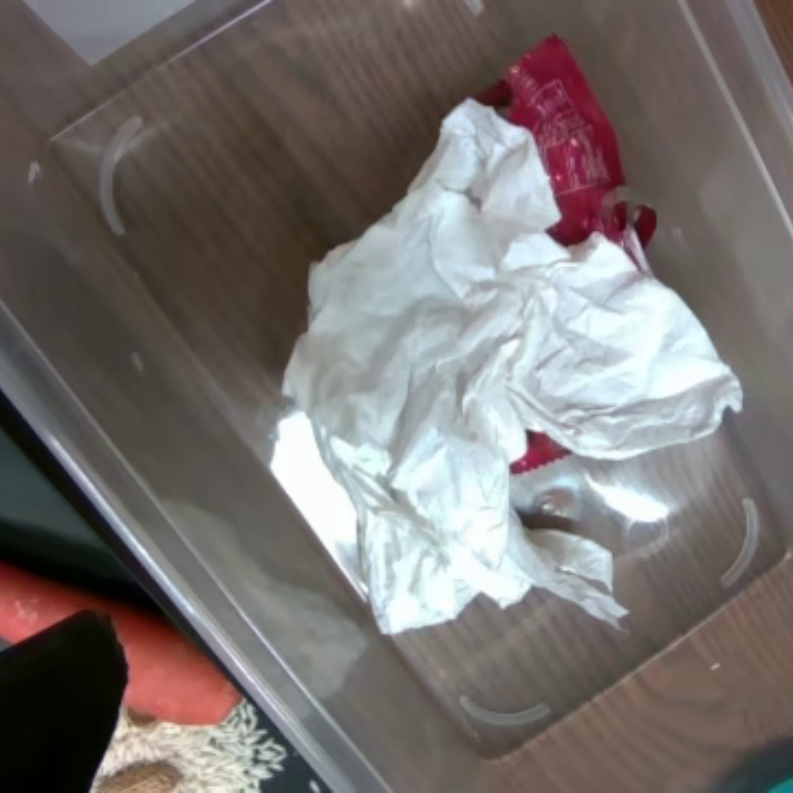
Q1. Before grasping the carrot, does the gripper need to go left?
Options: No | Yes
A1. Yes

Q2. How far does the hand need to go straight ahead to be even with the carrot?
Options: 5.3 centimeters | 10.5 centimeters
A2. 10.5 centimeters

